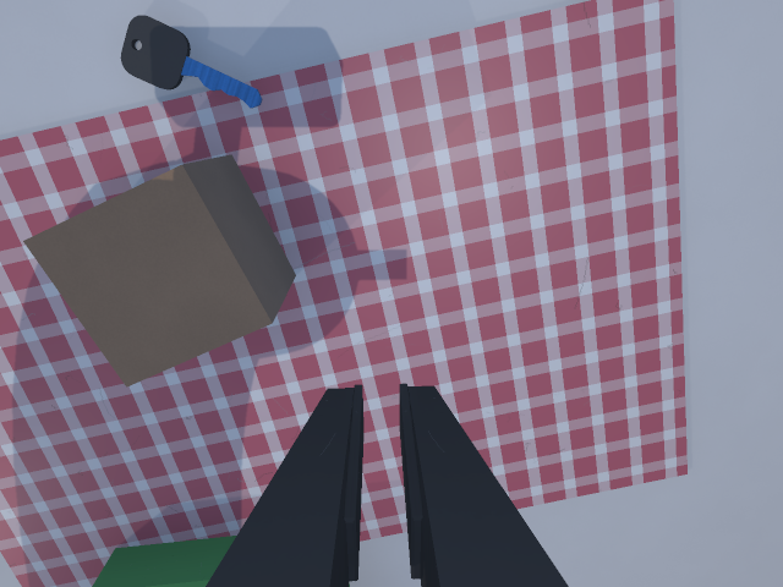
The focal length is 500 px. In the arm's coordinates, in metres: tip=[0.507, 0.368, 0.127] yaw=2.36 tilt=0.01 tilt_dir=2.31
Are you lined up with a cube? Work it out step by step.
Cube: at (169, 268)
Spot straight below the gripper: (375, 263)
Offset right in the image ~ -0.070 m
Offset up in the image ~ 0.017 m
Image right, in the arm's axes = (cos(yaw), sin(yaw)) = (cos(2.36), sin(2.36)) = (-0.710, 0.704)
Image up, in the arm's axes = (-sin(yaw), cos(yaw)) = (-0.704, -0.710)
Move = offset right * image right + offset up * image up = -0.070 * (-0.710, 0.704) + 0.017 * (-0.704, -0.710) = (0.038, -0.061) m
New position = tip + move = (0.507, 0.368) + (0.038, -0.061) = (0.545, 0.307) m
Length of the move = sqrt(0.038**2 + (-0.061)**2) = 0.072 m
Lined up (within 0.02 m)? 0.072 >= 0.02, so no
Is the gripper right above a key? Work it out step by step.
Key: at (174, 60)
Spot straight below the gripper: (375, 263)
Offset right in the image ~ -0.078 m
Offset up in the image ~ 0.087 m
Image right, in the arm's axes = (cos(yaw), sin(yaw)) = (cos(2.36), sin(2.36)) = (-0.710, 0.704)
Image up, in the arm's axes = (-sin(yaw), cos(yaw)) = (-0.704, -0.710)
Move = offset right * image right + offset up * image up = -0.078 * (-0.710, 0.704) + 0.087 * (-0.704, -0.710) = (-0.006, -0.117) m
New position = tip + move = (0.507, 0.368) + (-0.006, -0.117) = (0.501, 0.251) m
Length of the move = sqrt((-0.006)**2 + (-0.117)**2) = 0.117 m
Lined up (within 0.02 m)? 0.117 >= 0.02, so no
